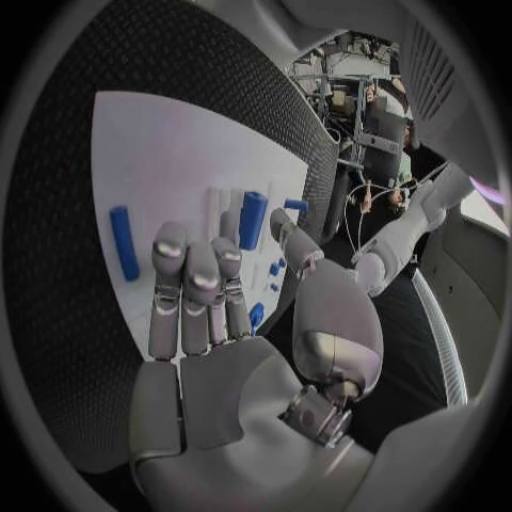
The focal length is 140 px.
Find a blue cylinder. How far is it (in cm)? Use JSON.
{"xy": [255, 205], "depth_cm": 16.7}
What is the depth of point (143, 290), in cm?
12.1
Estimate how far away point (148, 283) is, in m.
0.124
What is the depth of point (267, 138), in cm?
18.3
